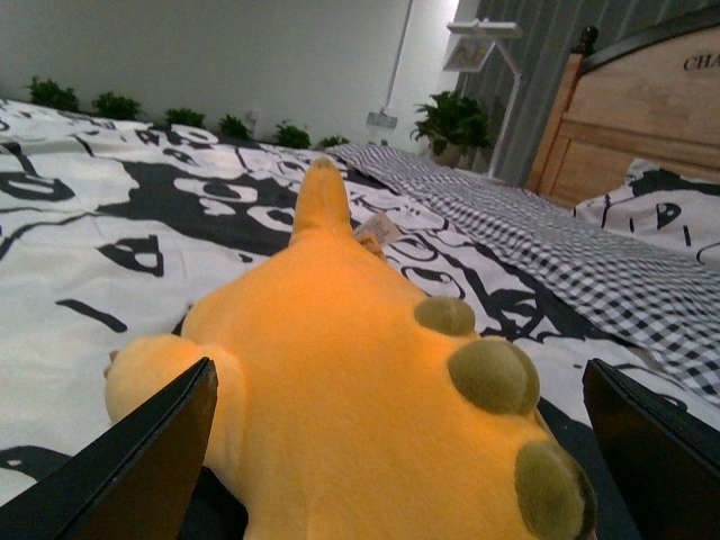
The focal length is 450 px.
- With respect to the gripper, is the orange-yellow plush animal at (x=336, y=370) located on the left or on the right?
- Left, that's it.
- how far ahead of the gripper tips is the orange-yellow plush animal at (x=336, y=370) along its axis
- Roughly 27 mm.
